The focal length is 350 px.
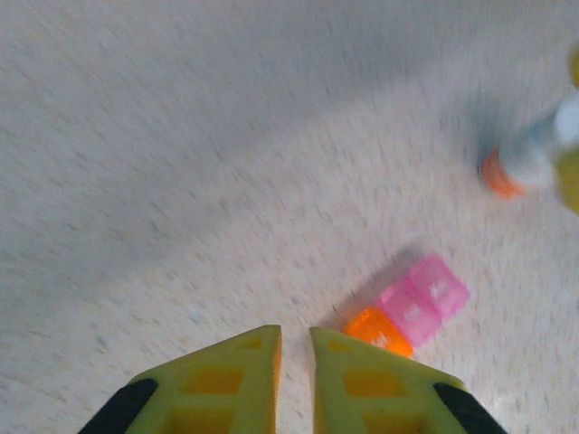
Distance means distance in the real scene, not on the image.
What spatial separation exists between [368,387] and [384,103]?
0.281 meters

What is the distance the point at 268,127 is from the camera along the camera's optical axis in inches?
11.48

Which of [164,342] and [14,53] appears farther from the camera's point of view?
[14,53]

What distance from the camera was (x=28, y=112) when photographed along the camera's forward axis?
28.1 centimetres

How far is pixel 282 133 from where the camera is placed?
291mm

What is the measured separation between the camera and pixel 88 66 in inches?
11.63

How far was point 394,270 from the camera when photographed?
0.267m

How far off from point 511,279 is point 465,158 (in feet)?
0.341

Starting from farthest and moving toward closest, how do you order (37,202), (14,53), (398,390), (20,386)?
(14,53) → (37,202) → (20,386) → (398,390)

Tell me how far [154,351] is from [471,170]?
284 millimetres

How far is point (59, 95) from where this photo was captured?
0.287 m

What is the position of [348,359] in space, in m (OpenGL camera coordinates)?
(0.012, -0.028, -0.069)

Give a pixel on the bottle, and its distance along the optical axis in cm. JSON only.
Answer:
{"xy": [525, 162], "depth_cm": 24.4}

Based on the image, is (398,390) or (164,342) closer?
(398,390)

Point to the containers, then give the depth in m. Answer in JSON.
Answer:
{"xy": [409, 315], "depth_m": 0.237}

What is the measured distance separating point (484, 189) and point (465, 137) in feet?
0.156

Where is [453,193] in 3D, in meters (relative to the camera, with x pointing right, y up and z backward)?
(0.134, 0.019, -0.287)

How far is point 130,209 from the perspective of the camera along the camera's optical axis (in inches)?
10.48

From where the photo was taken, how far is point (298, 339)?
0.250 metres
